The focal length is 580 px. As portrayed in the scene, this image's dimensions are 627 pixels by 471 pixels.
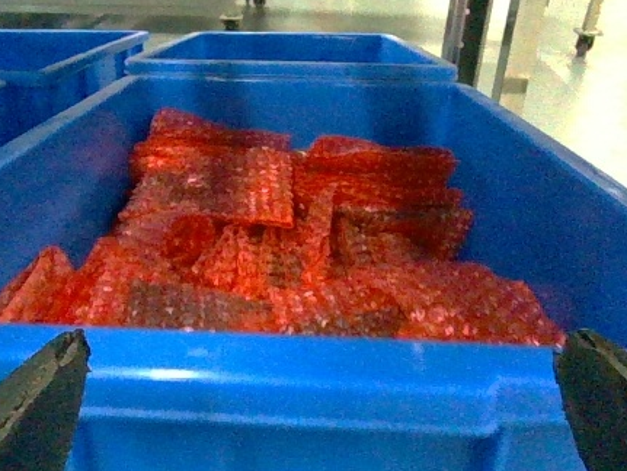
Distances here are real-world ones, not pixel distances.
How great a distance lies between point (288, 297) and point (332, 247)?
0.14 meters

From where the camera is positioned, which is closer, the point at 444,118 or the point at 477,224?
the point at 477,224

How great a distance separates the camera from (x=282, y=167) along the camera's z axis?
1.702 feet

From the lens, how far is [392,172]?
1.751 ft

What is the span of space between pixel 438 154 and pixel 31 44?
831 millimetres

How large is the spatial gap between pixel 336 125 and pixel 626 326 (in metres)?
0.39

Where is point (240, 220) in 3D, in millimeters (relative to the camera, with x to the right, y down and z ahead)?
(-57, -12, 448)

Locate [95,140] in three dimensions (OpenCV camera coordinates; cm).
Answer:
(-17.5, -7.6, 45.5)

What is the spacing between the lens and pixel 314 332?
0.32 m

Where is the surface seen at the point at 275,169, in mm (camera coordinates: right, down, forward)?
(-34, -58, 515)

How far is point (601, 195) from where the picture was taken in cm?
32.8

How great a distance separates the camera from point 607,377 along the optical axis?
9.3 cm

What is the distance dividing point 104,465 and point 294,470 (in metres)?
0.06

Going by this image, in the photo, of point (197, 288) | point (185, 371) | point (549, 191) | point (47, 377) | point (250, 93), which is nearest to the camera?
point (47, 377)

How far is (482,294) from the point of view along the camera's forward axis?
0.34 metres

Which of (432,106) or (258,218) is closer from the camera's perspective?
(258,218)

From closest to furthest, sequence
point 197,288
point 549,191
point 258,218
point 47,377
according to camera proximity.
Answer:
point 47,377, point 197,288, point 549,191, point 258,218

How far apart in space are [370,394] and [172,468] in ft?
0.25

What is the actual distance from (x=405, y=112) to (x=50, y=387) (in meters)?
0.58

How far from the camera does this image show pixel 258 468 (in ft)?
0.63

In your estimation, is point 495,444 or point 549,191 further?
point 549,191

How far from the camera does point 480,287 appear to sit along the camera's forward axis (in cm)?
34.8

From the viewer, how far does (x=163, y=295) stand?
317 millimetres
